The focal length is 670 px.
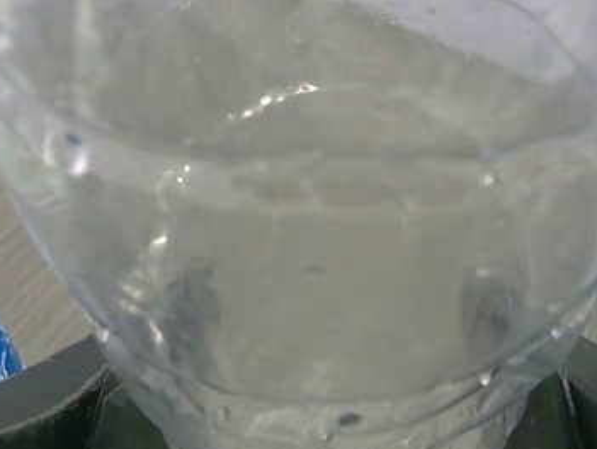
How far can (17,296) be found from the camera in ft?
1.61

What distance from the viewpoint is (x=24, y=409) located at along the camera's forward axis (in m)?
0.08

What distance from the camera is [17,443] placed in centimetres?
6.5

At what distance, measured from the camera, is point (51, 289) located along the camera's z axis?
49.7 cm

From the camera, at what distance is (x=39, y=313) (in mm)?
484
